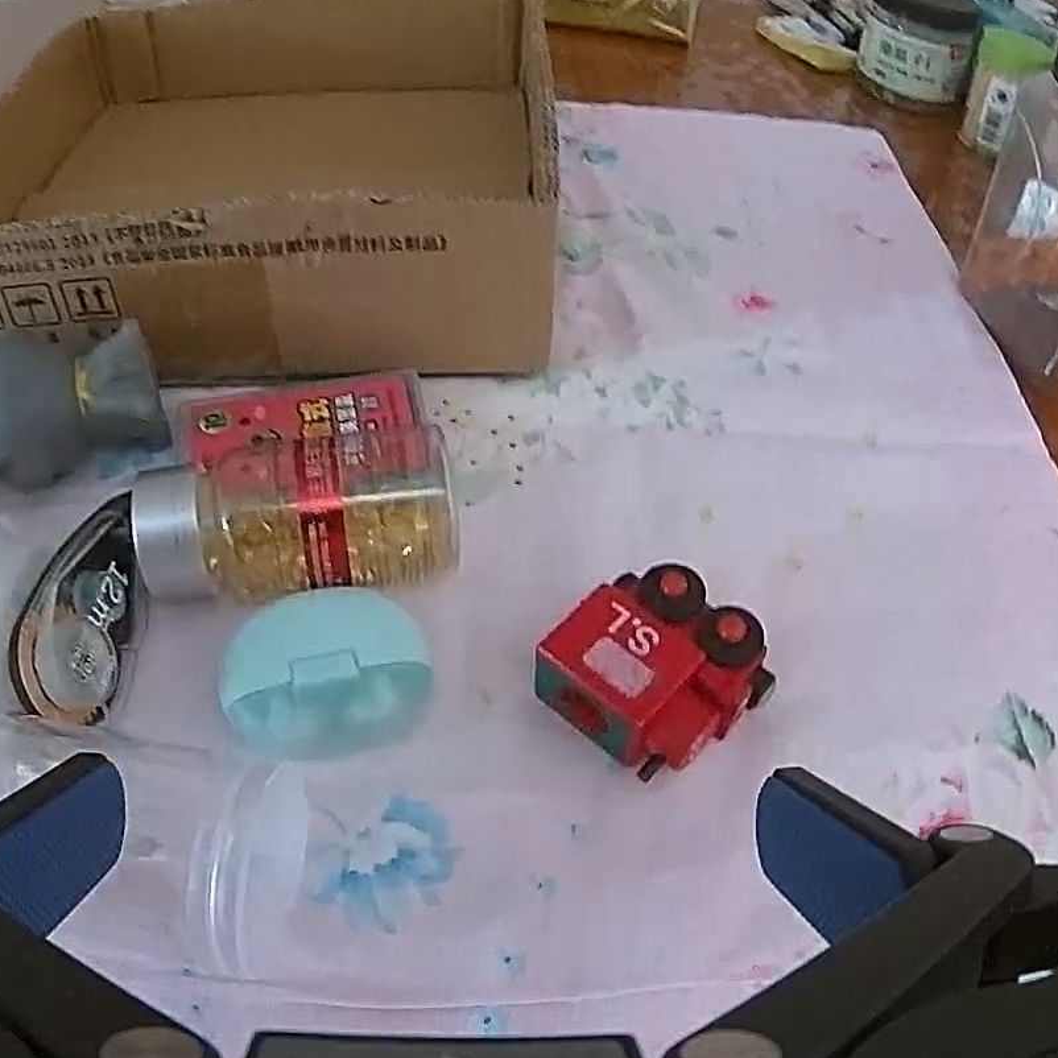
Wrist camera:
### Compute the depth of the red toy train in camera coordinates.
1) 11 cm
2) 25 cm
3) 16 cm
2

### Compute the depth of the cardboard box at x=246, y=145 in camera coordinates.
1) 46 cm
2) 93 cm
1

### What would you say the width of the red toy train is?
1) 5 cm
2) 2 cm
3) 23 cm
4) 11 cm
1

